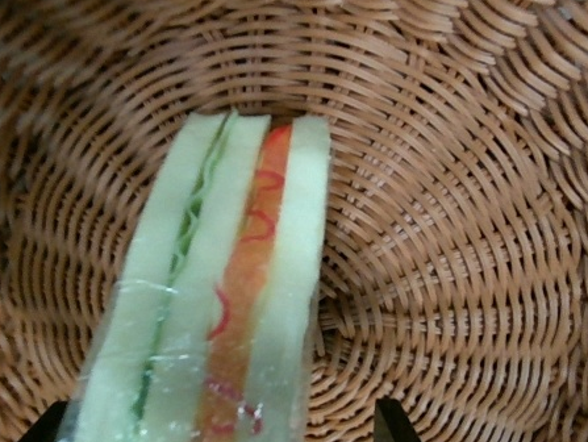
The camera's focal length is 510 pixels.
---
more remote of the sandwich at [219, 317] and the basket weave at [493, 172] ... The basket weave.
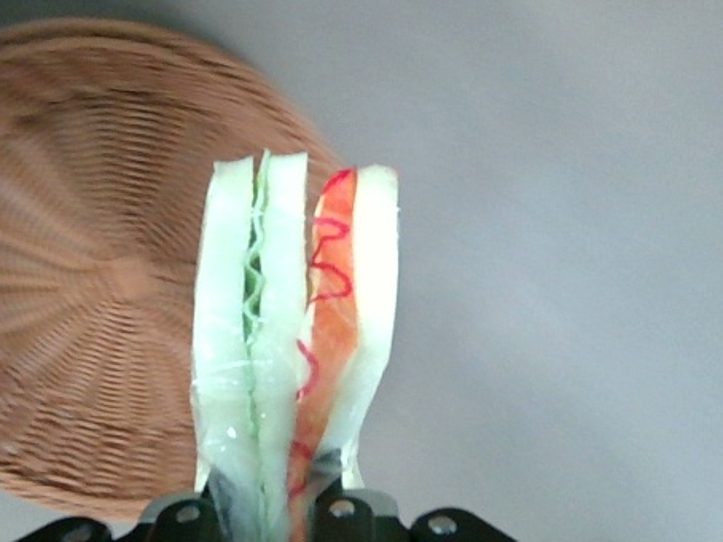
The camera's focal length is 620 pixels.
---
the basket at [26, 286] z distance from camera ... 380 mm.
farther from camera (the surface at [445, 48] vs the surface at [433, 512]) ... The surface at [445, 48].
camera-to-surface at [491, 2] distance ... 351 mm.
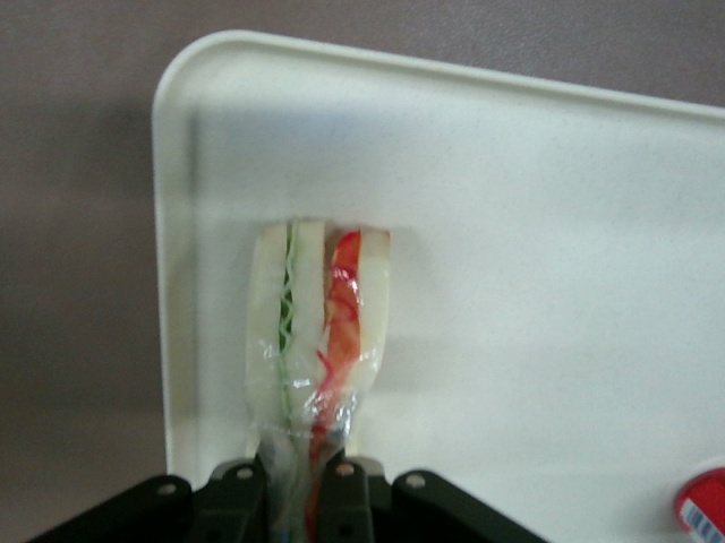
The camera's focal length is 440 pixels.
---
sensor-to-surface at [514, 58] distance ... 163 mm.
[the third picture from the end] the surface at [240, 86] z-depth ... 182 mm.
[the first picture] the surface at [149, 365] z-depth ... 126 mm.
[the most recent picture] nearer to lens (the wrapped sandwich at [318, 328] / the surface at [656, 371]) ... The wrapped sandwich at [318, 328].
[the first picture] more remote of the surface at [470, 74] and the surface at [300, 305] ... The surface at [470, 74].
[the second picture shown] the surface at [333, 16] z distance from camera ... 353 mm.
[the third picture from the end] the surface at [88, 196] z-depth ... 198 mm.
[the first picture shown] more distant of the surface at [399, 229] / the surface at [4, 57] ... The surface at [399, 229].
